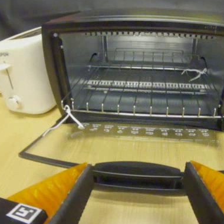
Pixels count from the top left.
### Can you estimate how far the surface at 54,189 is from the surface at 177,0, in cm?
65.5 centimetres

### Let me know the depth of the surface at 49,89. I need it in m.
0.337 metres

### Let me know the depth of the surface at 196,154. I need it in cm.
24.8 centimetres

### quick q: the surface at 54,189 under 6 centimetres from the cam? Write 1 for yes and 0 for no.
0

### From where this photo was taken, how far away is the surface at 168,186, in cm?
15.0 centimetres

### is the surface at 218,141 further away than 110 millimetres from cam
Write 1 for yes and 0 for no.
1

